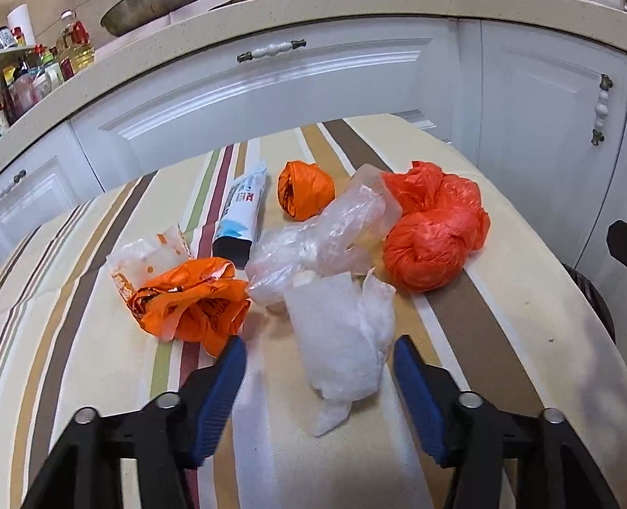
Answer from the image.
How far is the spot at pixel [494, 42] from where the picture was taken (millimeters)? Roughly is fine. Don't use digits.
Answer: four hundred five millimetres
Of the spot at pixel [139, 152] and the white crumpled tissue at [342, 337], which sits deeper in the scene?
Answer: the spot at pixel [139, 152]
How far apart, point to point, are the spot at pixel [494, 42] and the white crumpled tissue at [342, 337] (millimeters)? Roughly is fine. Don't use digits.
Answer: six hundred forty-three millimetres
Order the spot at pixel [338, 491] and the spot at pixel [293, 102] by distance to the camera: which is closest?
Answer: the spot at pixel [338, 491]
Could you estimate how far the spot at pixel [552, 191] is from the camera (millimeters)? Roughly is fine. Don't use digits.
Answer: four hundred thirty-one millimetres
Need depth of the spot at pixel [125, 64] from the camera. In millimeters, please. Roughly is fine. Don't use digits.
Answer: three hundred fifty millimetres
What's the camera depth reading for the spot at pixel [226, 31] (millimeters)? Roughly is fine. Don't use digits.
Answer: three hundred seventy-six millimetres
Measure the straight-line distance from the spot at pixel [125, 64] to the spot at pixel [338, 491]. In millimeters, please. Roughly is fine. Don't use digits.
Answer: five hundred seventy-seven millimetres
